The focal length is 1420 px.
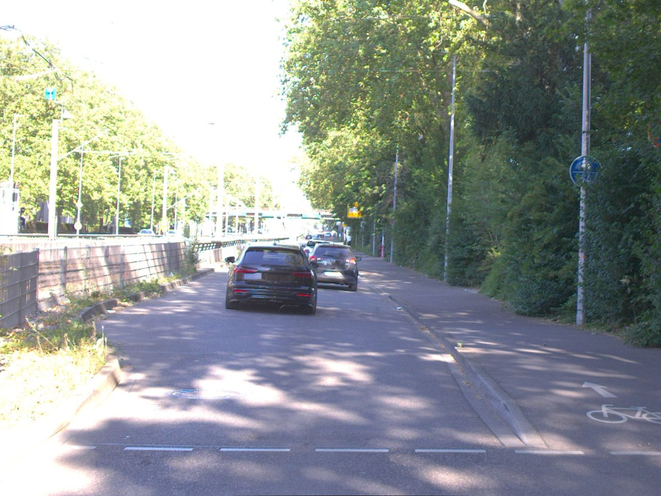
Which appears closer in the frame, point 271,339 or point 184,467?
point 184,467

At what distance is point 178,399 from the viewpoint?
13.6m

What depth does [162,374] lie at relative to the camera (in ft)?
51.7

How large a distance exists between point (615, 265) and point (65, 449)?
1599 centimetres

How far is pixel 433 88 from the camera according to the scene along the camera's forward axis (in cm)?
6314

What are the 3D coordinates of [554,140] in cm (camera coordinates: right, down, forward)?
(468, -223, 2959)

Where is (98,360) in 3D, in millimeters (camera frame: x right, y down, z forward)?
(-2453, 1182, 14993)

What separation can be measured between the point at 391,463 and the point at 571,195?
61.6 feet

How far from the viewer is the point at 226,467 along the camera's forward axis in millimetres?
9508

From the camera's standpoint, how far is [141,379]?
50.0ft

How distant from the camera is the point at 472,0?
47.7 m

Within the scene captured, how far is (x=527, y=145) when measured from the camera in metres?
32.2

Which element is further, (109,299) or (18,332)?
(109,299)

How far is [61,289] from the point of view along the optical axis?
2351 cm

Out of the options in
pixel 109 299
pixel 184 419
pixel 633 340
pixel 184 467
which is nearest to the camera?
pixel 184 467

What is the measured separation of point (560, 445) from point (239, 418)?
2929 mm

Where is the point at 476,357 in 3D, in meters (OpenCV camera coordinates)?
(1.89, 1.40, 18.24)

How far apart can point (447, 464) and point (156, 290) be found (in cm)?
2314

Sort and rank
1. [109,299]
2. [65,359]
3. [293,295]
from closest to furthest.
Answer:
[65,359], [109,299], [293,295]

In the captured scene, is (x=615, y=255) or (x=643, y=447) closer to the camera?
(x=643, y=447)

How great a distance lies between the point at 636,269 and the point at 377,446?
45.9ft

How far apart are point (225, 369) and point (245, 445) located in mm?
5922

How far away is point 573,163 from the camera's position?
29.8 metres
